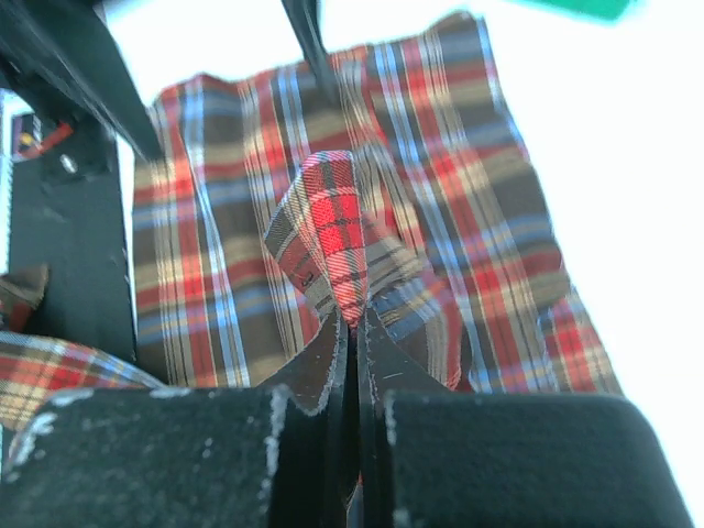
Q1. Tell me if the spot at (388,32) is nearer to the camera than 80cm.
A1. Yes.

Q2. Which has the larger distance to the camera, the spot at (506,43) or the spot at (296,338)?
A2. The spot at (506,43).

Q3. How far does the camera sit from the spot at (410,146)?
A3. 43.4cm.

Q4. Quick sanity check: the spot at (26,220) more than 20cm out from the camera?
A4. Yes.

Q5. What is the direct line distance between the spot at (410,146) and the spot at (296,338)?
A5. 22.1cm.

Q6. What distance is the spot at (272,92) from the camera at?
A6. 46.6cm.

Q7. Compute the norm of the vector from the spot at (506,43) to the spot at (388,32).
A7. 13.9cm.

